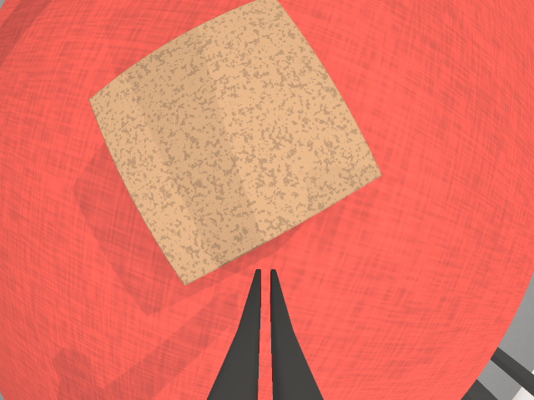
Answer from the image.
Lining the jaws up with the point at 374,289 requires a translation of 67 mm right and 19 mm down.
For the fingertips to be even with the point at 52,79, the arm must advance 16 mm.
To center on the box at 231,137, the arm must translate left.
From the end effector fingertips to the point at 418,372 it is 176 mm.
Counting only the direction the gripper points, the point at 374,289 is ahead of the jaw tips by 21 mm.
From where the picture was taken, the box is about 88 mm away.
